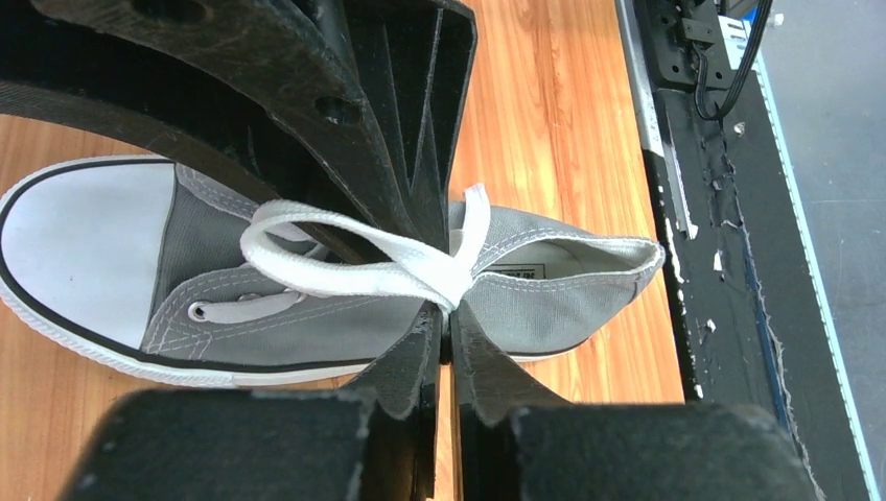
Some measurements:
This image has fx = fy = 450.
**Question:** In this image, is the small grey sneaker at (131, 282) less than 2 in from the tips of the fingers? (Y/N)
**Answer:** N

